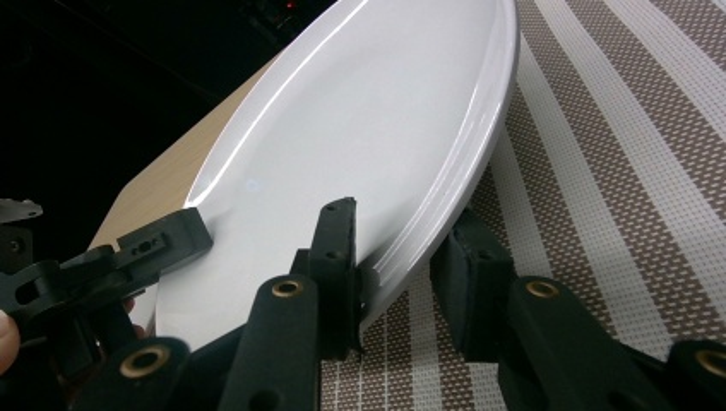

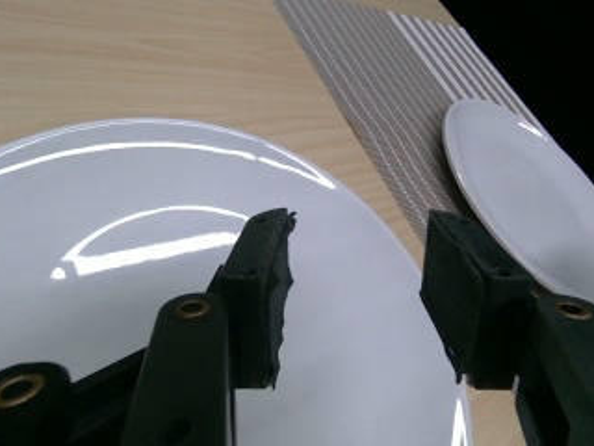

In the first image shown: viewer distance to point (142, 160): 160.7 cm
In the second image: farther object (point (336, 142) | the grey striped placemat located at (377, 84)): the grey striped placemat located at (377, 84)
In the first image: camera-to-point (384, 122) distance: 16.4 cm
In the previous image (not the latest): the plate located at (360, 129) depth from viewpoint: 17.5 cm
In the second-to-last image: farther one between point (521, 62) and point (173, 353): point (521, 62)
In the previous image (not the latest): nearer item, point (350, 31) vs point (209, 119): point (350, 31)
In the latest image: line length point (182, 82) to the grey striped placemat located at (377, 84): 16.8 cm
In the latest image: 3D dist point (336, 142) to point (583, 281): 21.2 cm
